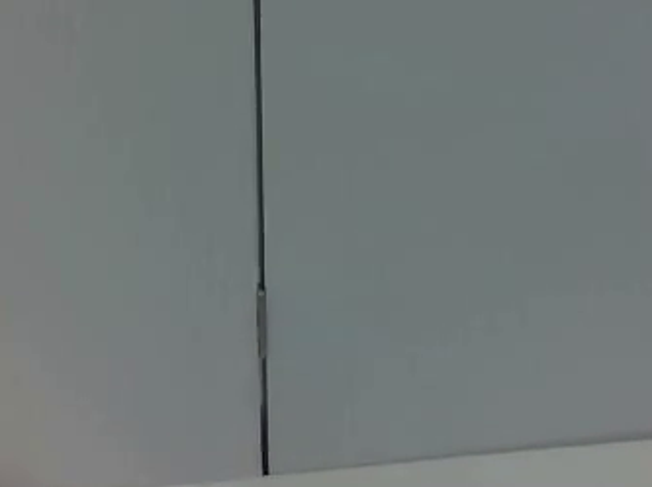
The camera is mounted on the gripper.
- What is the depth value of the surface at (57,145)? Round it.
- 19 in.
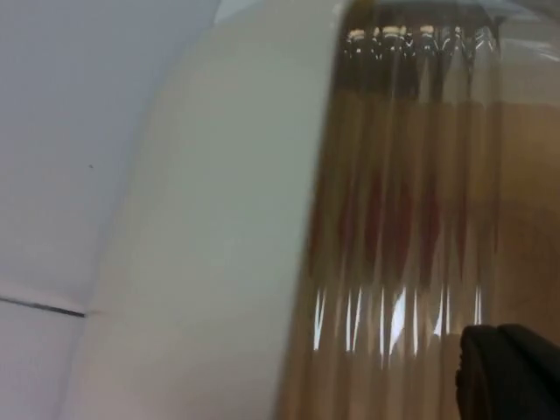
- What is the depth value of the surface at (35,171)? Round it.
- 15 in.
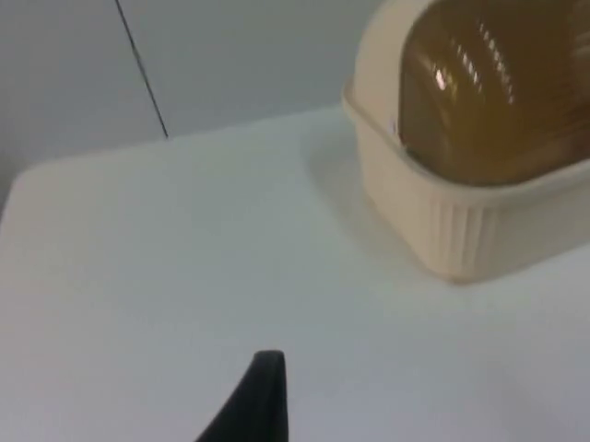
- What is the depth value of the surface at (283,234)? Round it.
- 25 in.
